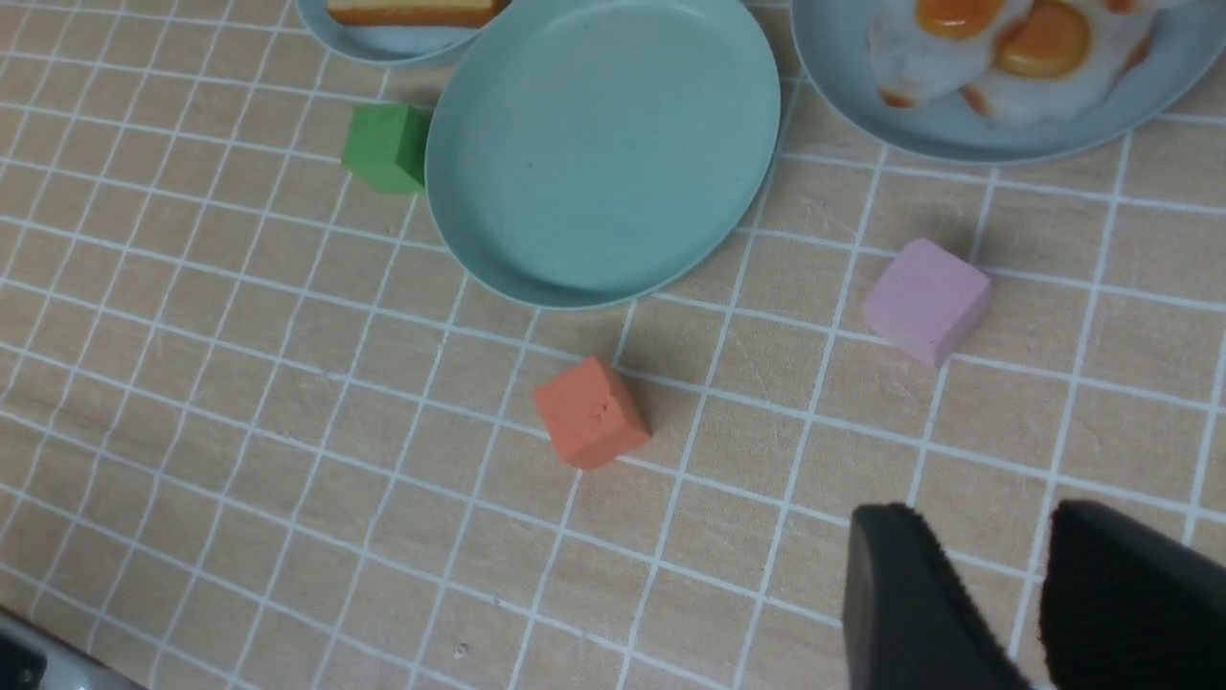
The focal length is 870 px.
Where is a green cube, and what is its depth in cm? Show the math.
Position in the image: (389, 126)
Edge pixels: (381, 191), (388, 104)
Size in pixels = √((388 - 381)² + (191 - 104)²) = 87 px
True size ≈ 4.6 cm
Distance = focal length · true size / size in pixels = 870 · 4.6 / 87 = 46.0 cm
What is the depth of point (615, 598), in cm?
38.5
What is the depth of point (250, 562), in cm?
45.2
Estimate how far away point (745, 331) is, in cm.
39.7
